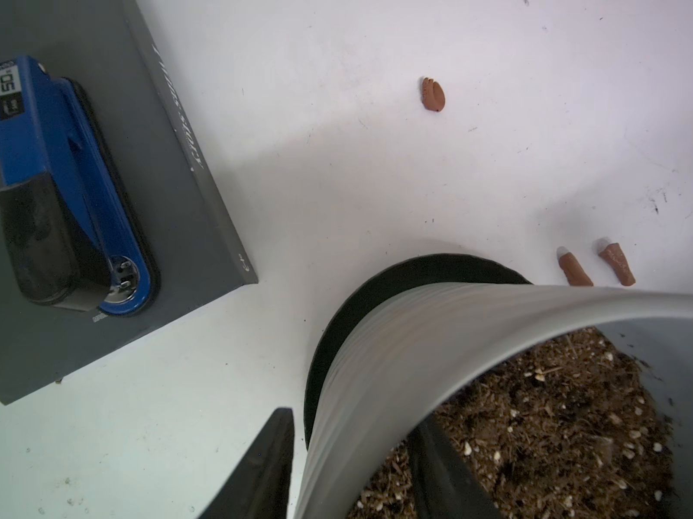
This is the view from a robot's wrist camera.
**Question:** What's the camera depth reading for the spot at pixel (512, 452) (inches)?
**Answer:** 5.4

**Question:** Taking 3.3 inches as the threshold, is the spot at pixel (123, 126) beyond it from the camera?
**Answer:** yes

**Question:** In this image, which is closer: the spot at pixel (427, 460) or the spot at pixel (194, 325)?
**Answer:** spot at pixel (427, 460)

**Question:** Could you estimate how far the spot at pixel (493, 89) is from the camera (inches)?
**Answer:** 10.0

